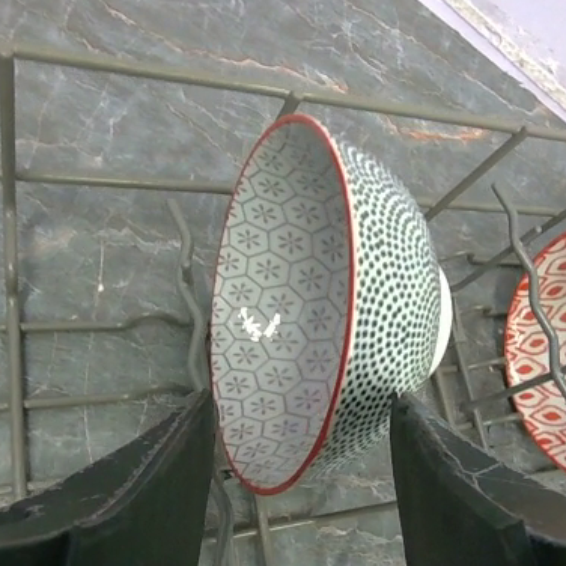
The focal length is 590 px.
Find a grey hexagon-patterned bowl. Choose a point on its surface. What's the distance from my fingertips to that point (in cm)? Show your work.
Where the fingertips would meet: at (301, 411), depth ≈ 14.9 cm
Grey hexagon-patterned bowl: at (330, 316), depth ≈ 20.9 cm
Ahead = object depth − fingertip depth = 20.9 − 14.9 = 6.0 cm
Right of the fingertips ≈ 1.0 cm
Down from the fingertips ≈ -2.7 cm
Distance = √(ahead² + right² + down²) = √(6.0² + 1.0² + (-2.7)²) = 6.7 cm
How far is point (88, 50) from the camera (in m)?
0.270
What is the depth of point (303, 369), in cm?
21.3
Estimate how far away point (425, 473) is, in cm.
10.2
